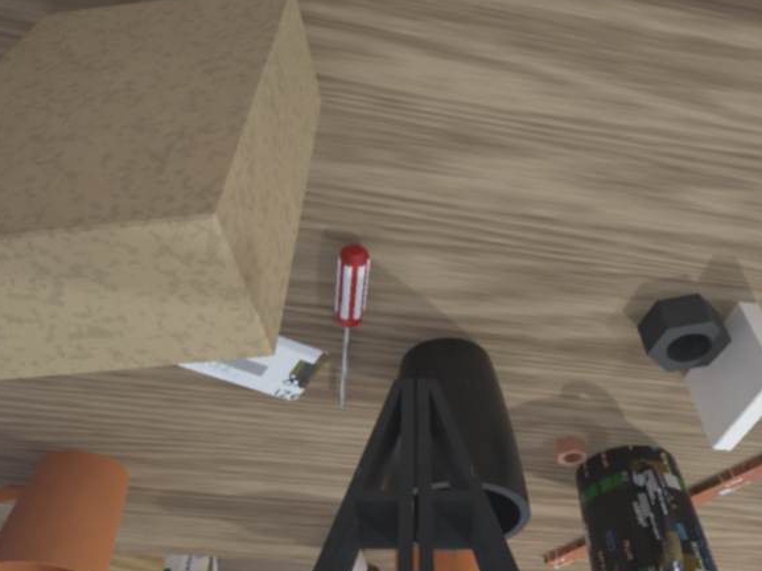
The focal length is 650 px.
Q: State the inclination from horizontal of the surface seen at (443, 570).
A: around 90°
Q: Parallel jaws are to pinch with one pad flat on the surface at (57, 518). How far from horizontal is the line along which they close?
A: around 5°
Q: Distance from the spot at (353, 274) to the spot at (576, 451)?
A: around 22.3 cm
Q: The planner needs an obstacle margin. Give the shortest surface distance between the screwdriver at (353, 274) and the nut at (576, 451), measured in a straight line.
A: around 15.3 cm
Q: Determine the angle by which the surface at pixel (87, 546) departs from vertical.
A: around 5°
